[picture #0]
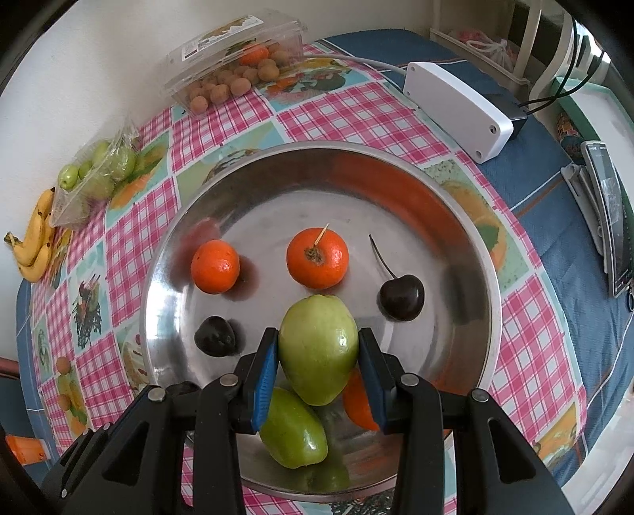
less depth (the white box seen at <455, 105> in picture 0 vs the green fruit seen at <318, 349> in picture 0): The green fruit
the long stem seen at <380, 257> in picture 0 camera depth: 15.7 cm
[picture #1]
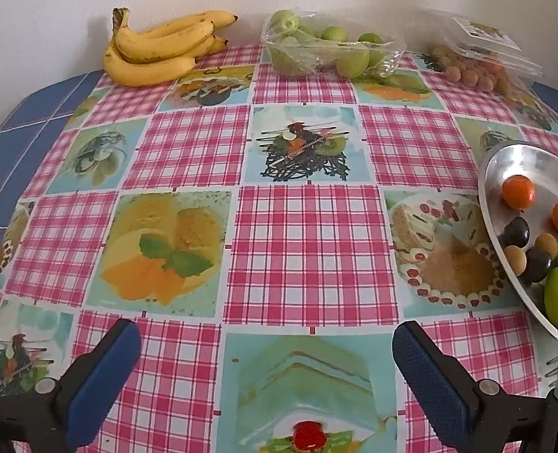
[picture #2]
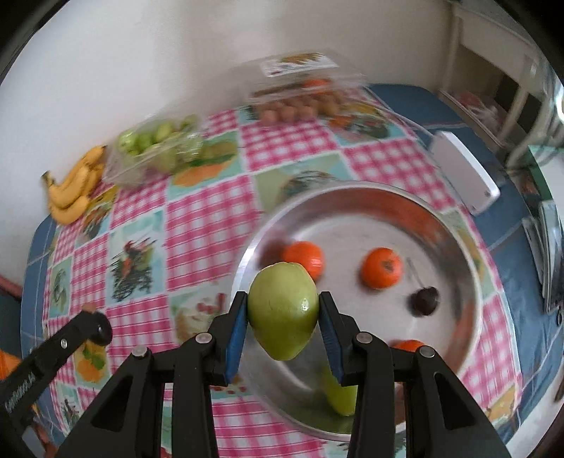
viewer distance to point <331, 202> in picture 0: 17.1 cm
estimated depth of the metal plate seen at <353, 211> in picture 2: 21.1 cm
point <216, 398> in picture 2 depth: 16.2 cm
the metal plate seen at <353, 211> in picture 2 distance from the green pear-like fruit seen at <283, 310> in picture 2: 14.9 cm
